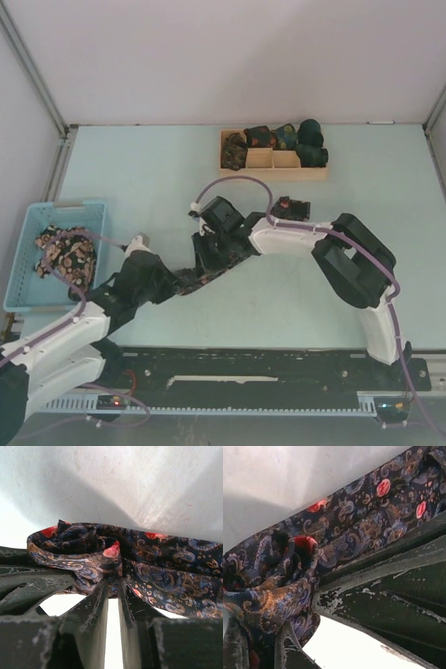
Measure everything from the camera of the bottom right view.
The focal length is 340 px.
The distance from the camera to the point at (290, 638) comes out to 112 mm.
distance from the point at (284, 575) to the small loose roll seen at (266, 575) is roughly 8 mm
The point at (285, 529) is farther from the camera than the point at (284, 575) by 44 mm.
